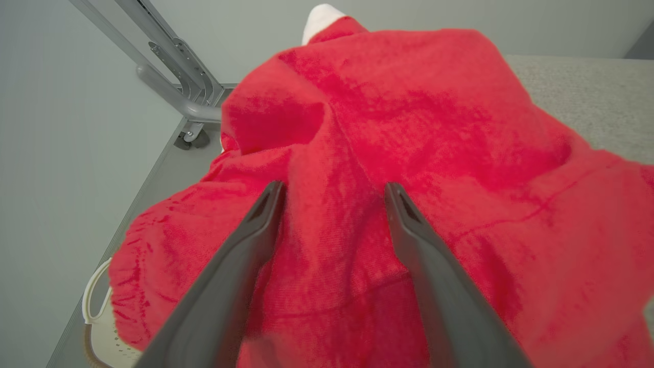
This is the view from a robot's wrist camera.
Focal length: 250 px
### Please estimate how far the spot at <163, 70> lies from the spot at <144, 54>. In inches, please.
2.1 inches

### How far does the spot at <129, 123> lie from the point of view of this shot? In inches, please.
22.9 inches

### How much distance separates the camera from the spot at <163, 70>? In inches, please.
25.0 inches

